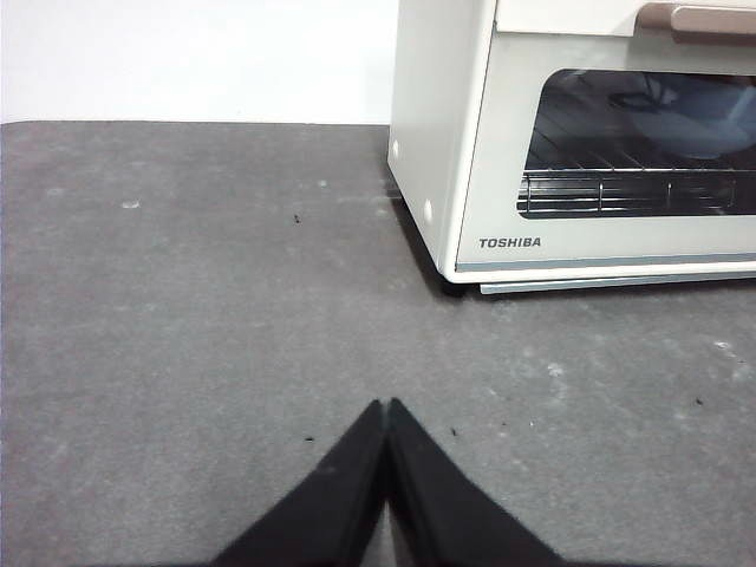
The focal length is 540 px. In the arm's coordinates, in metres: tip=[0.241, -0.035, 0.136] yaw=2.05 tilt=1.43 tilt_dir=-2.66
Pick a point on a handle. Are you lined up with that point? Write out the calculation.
Handle: pixel (693, 24)
Spot straight below the gripper: below the image
Error right in the image ≈ 0.142 m
Error up in the image ≈ 0.189 m
Image right, in the arm's axes = (cos(yaw), sin(yaw)) = (cos(2.05), sin(2.05)) = (-0.461, 0.887)
Image up, in the arm's axes = (-sin(yaw), cos(yaw)) = (-0.887, -0.461)
Move = error right × image right + error up × image up = 0.142 × (-0.461, 0.887) + 0.189 × (-0.887, -0.461) = (-0.233, 0.039) m
New position = tip + move = (0.241, -0.035) + (-0.233, 0.039) = (0.008, 0.004) m
Distance to move = √((-0.233)² + 0.039²) = 0.236 m
Lined up (within 0.02 m)? 0.236 ≥ 0.02, so no
